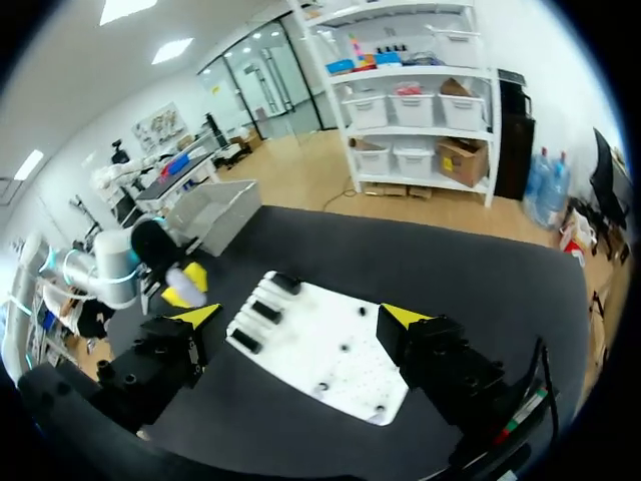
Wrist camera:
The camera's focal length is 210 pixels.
Question: Seen from the camera, which is farther off, the board located at (321, 351) or point (248, 119)?
Answer: point (248, 119)

Question: What is the depth value of point (303, 287)?
Answer: 13.8 in

Question: What's the distance between point (249, 222) and the board located at (321, 351)?
Answer: 15.9 in

Question: Compute the depth of point (266, 315) in camera coordinates.
Answer: 12.1 in

Question: depth of point (469, 123) relative to point (166, 306), how much more
Answer: 18.7 in

Question: which one closer to camera, point (386, 142) or point (249, 222)?
Answer: point (249, 222)

